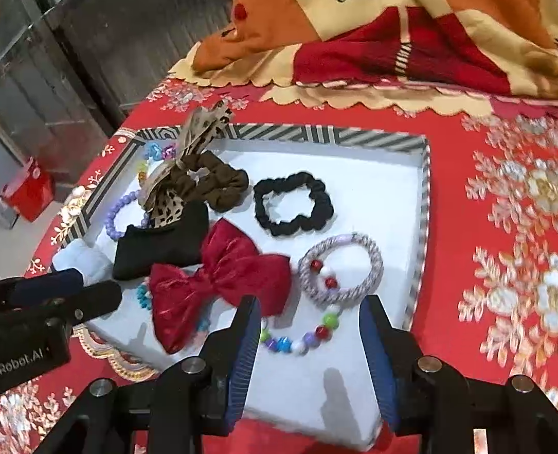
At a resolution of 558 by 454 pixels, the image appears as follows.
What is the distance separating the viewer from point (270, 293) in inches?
8.13

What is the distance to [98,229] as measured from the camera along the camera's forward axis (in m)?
0.321

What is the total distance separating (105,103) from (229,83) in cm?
93.5

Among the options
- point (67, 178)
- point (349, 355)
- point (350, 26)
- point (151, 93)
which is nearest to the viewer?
point (349, 355)

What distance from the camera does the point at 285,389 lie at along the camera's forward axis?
19.0 centimetres

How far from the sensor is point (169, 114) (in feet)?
1.424

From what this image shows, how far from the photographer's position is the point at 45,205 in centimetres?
196.8

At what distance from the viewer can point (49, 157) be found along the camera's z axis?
5.619 ft

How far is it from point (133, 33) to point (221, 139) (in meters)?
0.740

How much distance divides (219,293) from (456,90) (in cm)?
33.4

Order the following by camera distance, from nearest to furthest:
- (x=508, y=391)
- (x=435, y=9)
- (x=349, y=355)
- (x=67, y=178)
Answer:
(x=508, y=391) → (x=349, y=355) → (x=435, y=9) → (x=67, y=178)

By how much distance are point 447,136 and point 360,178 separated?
0.109 m

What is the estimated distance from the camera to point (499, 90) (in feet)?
0.927

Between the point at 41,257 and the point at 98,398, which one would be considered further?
the point at 41,257

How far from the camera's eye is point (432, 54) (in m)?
0.322

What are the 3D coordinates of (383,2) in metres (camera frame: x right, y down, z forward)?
(0.136, -0.308, 0.337)

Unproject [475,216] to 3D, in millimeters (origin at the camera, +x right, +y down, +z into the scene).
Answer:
(159, -8, 222)

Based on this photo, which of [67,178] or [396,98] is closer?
[396,98]

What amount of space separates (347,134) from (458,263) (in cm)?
14.1

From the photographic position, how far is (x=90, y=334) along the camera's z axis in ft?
0.836

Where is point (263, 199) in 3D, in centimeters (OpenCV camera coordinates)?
(-1.3, -2.2, 26.0)

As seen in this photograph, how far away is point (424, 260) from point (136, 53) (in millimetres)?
1004
